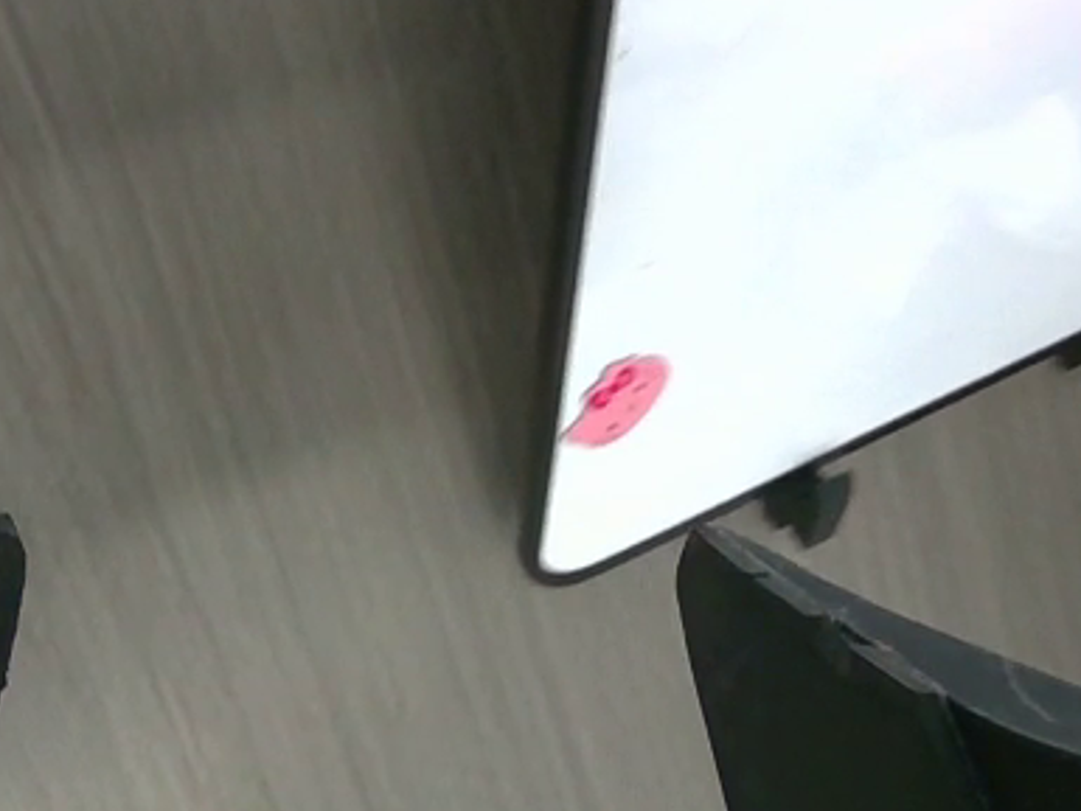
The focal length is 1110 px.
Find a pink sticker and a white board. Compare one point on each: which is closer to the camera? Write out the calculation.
Pink sticker: pixel (627, 388), depth ≈ 25.9 cm
White board: pixel (933, 65), depth ≈ 23.3 cm
Comparison: 23.3 < 25.9
Closer: white board
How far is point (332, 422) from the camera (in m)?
0.311
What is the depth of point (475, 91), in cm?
31.8
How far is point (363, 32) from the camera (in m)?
0.305
